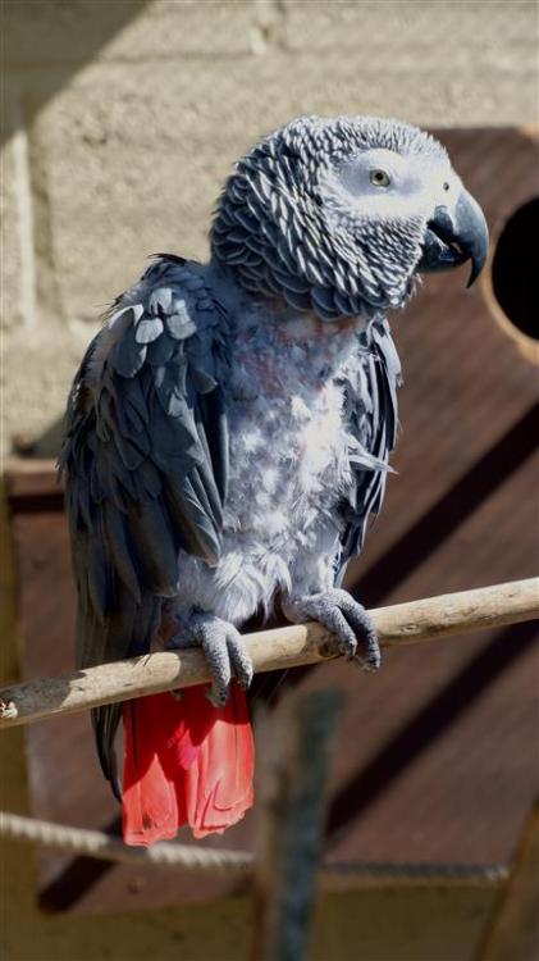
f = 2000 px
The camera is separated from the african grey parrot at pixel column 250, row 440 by 844 millimeters.
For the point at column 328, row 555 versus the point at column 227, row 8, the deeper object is the point at column 227, row 8.
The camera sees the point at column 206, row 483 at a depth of 829 millimeters.
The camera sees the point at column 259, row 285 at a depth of 834 millimeters.
